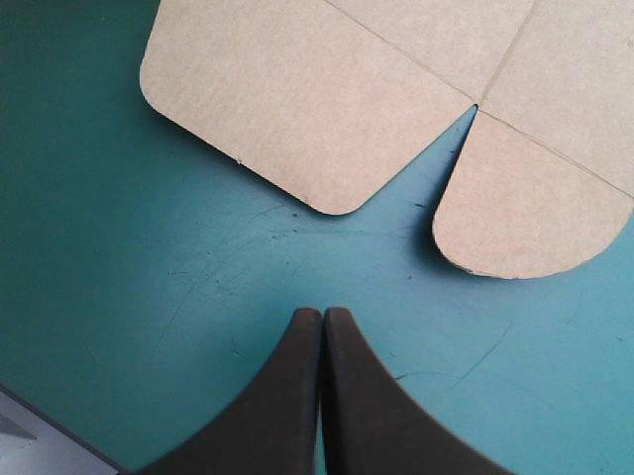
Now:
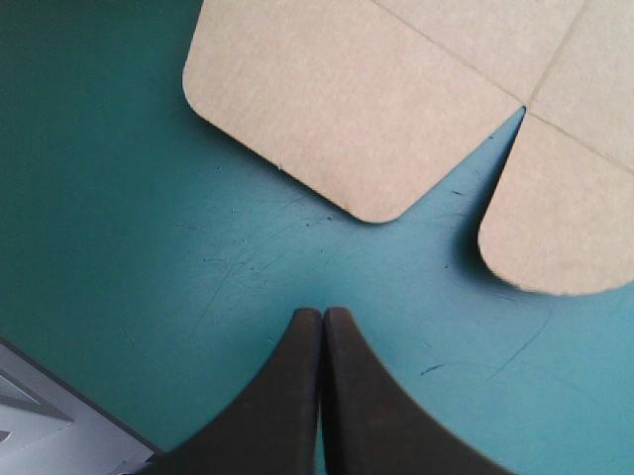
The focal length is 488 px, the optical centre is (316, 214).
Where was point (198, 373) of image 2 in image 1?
[162, 388]
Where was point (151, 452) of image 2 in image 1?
[115, 472]
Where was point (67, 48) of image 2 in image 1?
[28, 58]
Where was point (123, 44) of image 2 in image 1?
[86, 54]
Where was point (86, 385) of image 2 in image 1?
[45, 403]
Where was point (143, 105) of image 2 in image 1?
[106, 116]
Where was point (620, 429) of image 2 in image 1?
[577, 434]
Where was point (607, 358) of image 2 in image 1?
[563, 365]
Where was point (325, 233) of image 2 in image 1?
[291, 245]
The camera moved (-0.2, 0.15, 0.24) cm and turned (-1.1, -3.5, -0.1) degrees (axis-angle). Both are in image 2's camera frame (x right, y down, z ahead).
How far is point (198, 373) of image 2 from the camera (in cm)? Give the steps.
Match in image 1: (162, 388)
Lens distortion: small
Corrected for the turn = (162, 388) rotated by (1.1, 3.5, 0.1) degrees = (195, 374)
Shift in x = 195 - 198 = -3 px, too small to triangulate
Estimated depth: about 24.1 cm
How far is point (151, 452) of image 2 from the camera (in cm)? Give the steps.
Match in image 1: (115, 472)
Lens distortion: small
Corrected for the turn = (115, 472) rotated by (1.1, 3.5, 0.1) degrees = (150, 454)
Shift in y = 454 - 452 = 2 px, too small to triangulate
Estimated depth: about 24.7 cm
